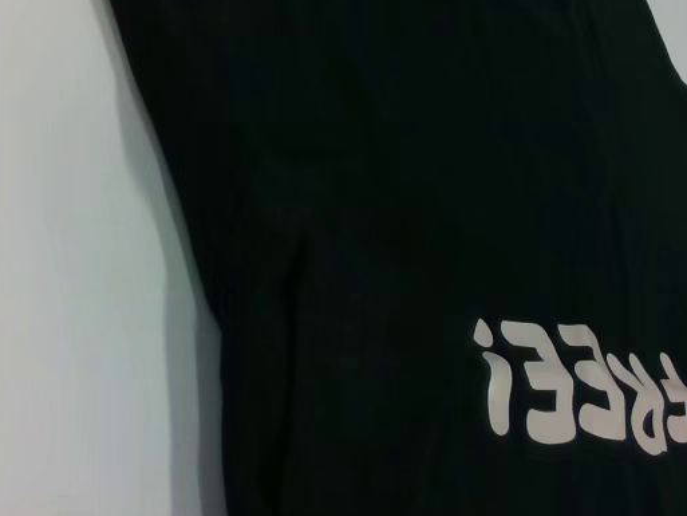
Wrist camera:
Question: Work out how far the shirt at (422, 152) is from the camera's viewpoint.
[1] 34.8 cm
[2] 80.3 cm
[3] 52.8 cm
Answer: [1]

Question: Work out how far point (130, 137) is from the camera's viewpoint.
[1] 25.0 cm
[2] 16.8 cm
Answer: [1]

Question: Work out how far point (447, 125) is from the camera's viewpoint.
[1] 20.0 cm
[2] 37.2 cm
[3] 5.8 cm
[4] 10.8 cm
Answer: [2]

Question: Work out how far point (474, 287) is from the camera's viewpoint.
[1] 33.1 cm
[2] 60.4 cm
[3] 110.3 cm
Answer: [1]

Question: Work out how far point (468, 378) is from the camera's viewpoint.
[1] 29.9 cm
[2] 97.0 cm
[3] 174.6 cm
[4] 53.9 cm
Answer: [1]

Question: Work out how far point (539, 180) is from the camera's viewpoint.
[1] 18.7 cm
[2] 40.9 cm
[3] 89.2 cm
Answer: [2]

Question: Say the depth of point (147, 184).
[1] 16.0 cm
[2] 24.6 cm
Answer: [2]

